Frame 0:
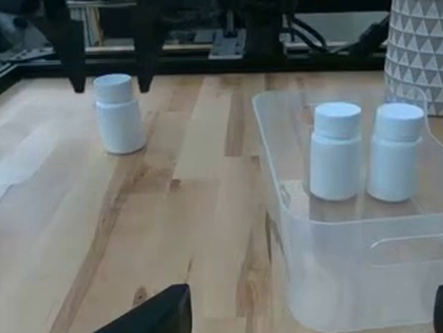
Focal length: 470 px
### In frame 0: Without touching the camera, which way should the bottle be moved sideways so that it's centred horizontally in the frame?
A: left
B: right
A

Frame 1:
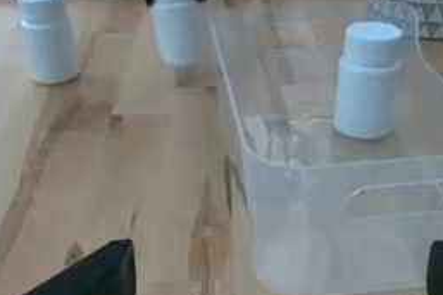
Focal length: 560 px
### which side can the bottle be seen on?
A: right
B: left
A

